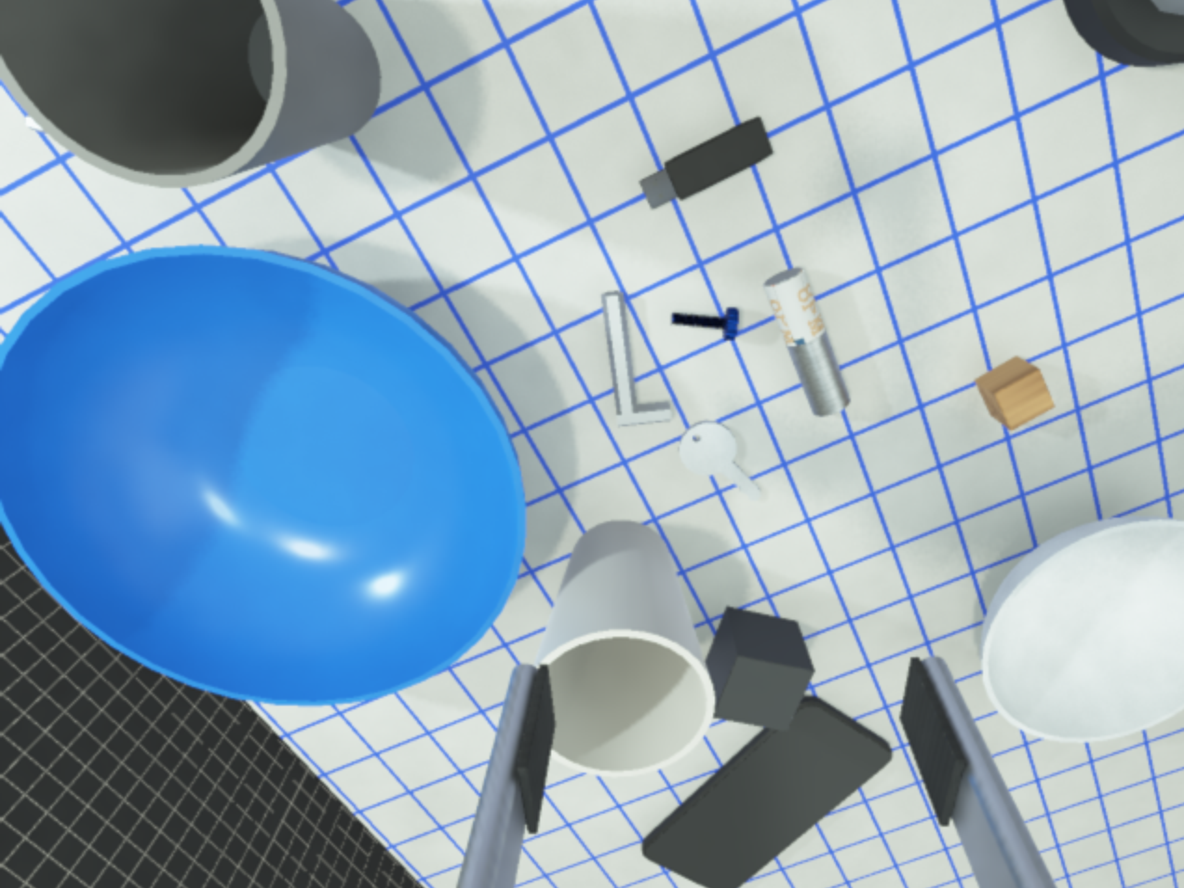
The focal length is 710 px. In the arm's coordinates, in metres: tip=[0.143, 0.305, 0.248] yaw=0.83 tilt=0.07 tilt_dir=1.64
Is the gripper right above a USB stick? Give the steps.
USB stick: pixel (708, 162)
Going straight down, the gripper lands at: (666, 359)
Offset right in the picture ≈ 0.018 m
Offset up in the picture ≈ 0.083 m
Picture right, in the arm's axes = (cos(yaw), sin(yaw)) = (cos(0.83), sin(0.83)) = (0.675, 0.738)
Picture up, in the arm's axes = (-sin(yaw), cos(yaw)) = (-0.738, 0.675)
Move = offset right × picture right + offset up × picture up = 0.018 × (0.675, 0.738) + 0.083 × (-0.738, 0.675) = (-0.049, 0.069) m
New position = tip + move = (0.143, 0.305) + (-0.049, 0.069) = (0.094, 0.374) m
Length of the move = √((-0.049)² + 0.069²) = 0.085 m
Lined up (within 0.02 m)? 0.085 ≥ 0.02, so no
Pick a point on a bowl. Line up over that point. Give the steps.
Bowl: pixel (257, 475)
Going straight down, the gripper lands at: (666, 359)
Offset right in the picture ≈ -0.192 m
Offset up in the picture ≈ -0.048 m
Picture right, in the arm's axes = (cos(yaw), sin(yaw)) = (cos(0.83), sin(0.83)) = (0.675, 0.738)
Picture up, in the arm's axes = (-sin(yaw), cos(yaw)) = (-0.738, 0.675)
Move = offset right × picture right + offset up × picture up = -0.192 × (0.675, 0.738) + (-0.048) × (-0.738, 0.675) = (-0.094, -0.174) m
New position = tip + move = (0.143, 0.305) + (-0.094, -0.174) = (0.049, 0.131) m
Length of the move = √((-0.094)² + (-0.174)²) = 0.198 m
Lined up before the move (within 0.02 m)? 0.198 ≥ 0.02, so no
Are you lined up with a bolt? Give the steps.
Bolt: pixel (712, 322)
Going straight down, the gripper lands at: (666, 359)
Offset right in the picture ≈ 0.020 m
Offset up in the picture ≈ 0.018 m
Picture right, in the arm's axes = (cos(yaw), sin(yaw)) = (cos(0.83), sin(0.83)) = (0.675, 0.738)
Picture up, in the arm's axes = (-sin(yaw), cos(yaw)) = (-0.738, 0.675)
Move = offset right × picture right + offset up × picture up = 0.020 × (0.675, 0.738) + 0.018 × (-0.738, 0.675) = (0.000, 0.027) m
New position = tip + move = (0.143, 0.305) + (0.000, 0.027) = (0.143, 0.332) m
Length of the move = √(0.000² + 0.027²) = 0.027 m
Lined up (within 0.02 m)? 0.027 ≥ 0.02, so no
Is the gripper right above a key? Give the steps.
Key: pixel (715, 455)
Going straight down, the gripper lands at: (666, 359)
Offset right in the picture ≈ 0.023 m
Offset up in the picture ≈ -0.047 m
Picture right, in the arm's axes = (cos(yaw), sin(yaw)) = (cos(0.83), sin(0.83)) = (0.675, 0.738)
Picture up, in the arm's axes = (-sin(yaw), cos(yaw)) = (-0.738, 0.675)
Move = offset right × picture right + offset up × picture up = 0.023 × (0.675, 0.738) + (-0.047) × (-0.738, 0.675) = (0.050, -0.015) m
New position = tip + move = (0.143, 0.305) + (0.050, -0.015) = (0.193, 0.290) m
Length of the move = √(0.050² + (-0.015)²) = 0.052 m
Lined up (within 0.02 m)? 0.052 ≥ 0.02, so no
